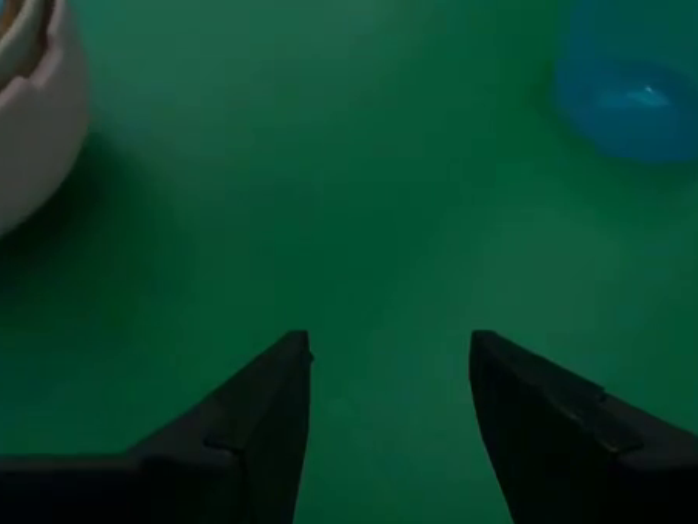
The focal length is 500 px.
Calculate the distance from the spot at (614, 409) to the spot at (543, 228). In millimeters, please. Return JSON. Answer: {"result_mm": 216}
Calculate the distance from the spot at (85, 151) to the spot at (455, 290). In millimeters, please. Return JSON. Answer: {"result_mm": 222}
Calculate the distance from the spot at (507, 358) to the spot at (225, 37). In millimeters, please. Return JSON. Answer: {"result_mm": 319}
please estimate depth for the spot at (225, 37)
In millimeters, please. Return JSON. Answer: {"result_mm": 335}
